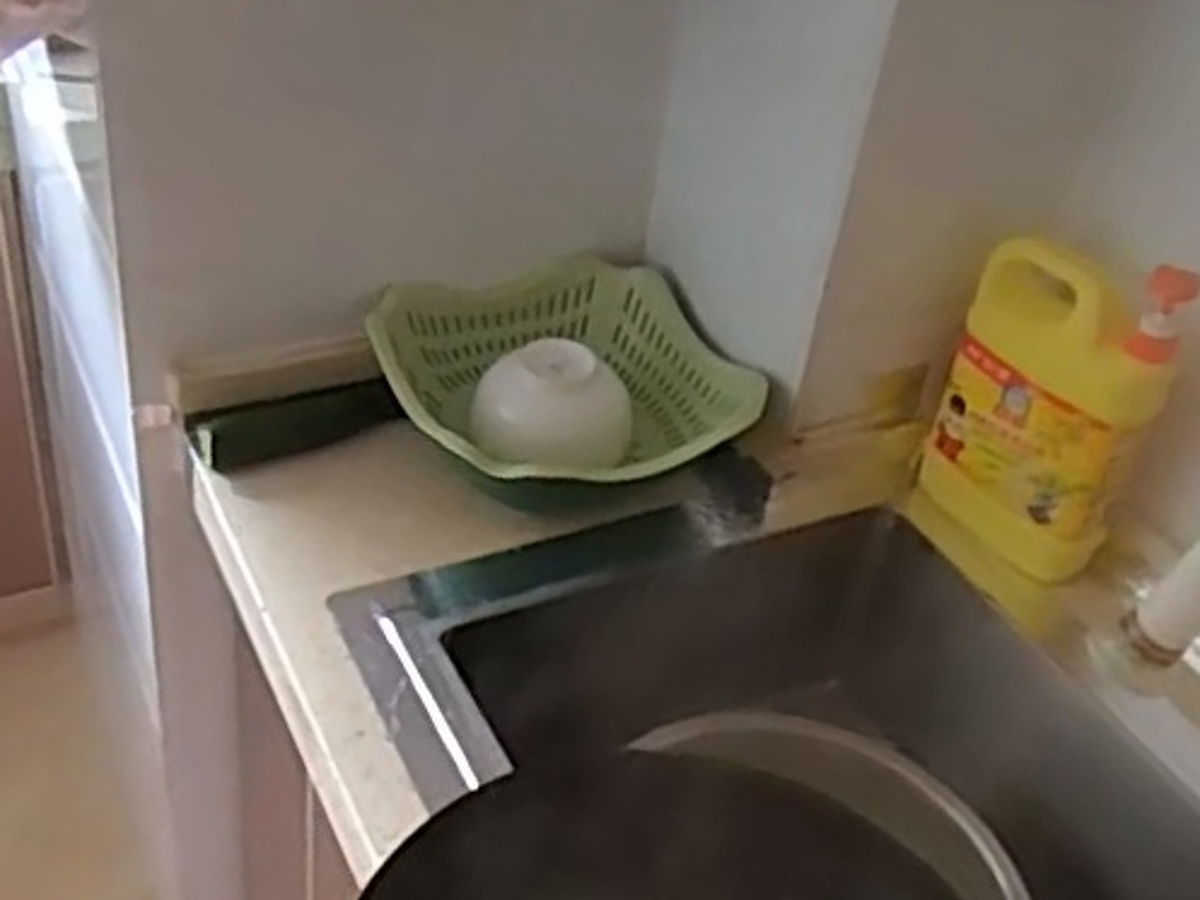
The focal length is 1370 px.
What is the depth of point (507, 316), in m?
0.990
